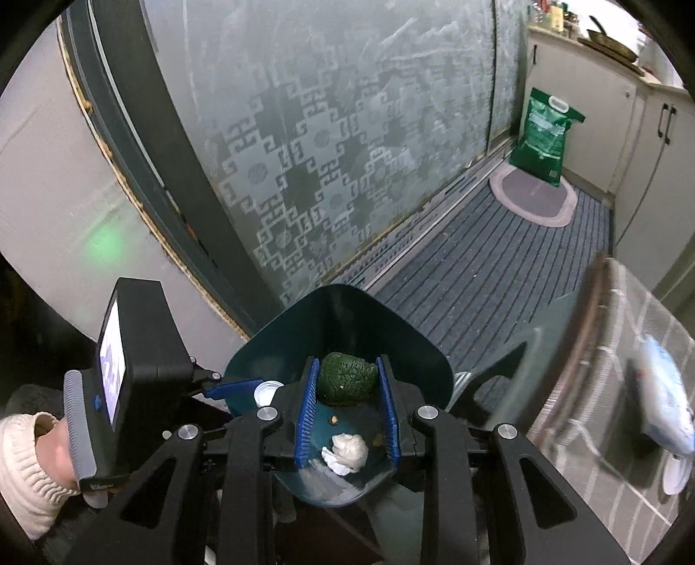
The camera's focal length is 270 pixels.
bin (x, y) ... (x=416, y=347)
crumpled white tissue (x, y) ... (x=347, y=450)
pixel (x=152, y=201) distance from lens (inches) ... 7.9
